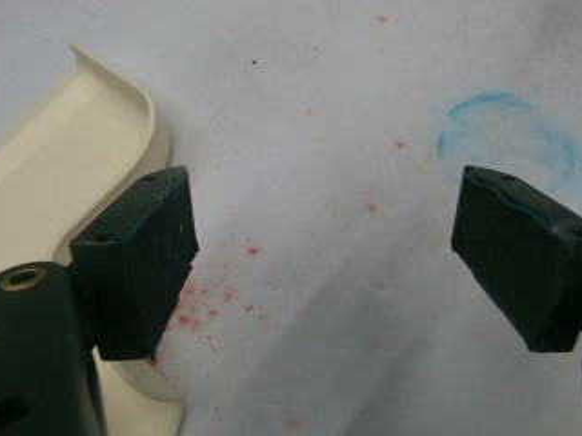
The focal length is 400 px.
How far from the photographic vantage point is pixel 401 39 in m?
0.175

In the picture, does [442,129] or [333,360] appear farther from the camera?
[442,129]

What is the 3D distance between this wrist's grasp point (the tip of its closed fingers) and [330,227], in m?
0.037

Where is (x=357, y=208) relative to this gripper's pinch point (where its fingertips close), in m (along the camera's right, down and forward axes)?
(0.016, 0.001, 0.036)

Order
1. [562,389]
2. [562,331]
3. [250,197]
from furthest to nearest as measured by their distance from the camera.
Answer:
1. [250,197]
2. [562,389]
3. [562,331]

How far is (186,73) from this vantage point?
197mm

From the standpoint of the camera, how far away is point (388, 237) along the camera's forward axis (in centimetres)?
13.6

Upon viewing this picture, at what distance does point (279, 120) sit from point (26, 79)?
0.159 m

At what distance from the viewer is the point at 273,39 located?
0.194 metres

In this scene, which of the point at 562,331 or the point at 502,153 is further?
the point at 502,153

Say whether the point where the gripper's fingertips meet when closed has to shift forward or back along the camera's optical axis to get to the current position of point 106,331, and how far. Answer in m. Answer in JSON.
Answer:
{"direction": "back", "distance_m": 0.029}

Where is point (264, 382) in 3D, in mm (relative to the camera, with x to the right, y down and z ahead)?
(-8, 52, 124)

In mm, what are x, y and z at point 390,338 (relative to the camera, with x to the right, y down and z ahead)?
(31, 37, 121)

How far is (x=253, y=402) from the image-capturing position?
122 millimetres

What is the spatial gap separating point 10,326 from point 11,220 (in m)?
0.140

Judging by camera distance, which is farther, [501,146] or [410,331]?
[501,146]

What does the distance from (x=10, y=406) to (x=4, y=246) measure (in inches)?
5.82

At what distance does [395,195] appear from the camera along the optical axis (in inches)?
5.59

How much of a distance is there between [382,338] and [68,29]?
0.250 meters

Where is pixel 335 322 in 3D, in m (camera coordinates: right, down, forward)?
(0.015, 0.034, 0.127)

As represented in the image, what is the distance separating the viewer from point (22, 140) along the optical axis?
0.650ft

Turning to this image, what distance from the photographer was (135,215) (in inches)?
3.24

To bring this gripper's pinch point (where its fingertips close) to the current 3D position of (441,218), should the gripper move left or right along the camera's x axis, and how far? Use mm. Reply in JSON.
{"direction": "right", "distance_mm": 43}

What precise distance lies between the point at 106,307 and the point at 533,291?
8.4cm

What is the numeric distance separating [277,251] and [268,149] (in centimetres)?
4.6

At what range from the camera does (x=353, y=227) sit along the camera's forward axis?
0.140 meters

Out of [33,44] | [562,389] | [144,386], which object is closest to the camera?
[562,389]
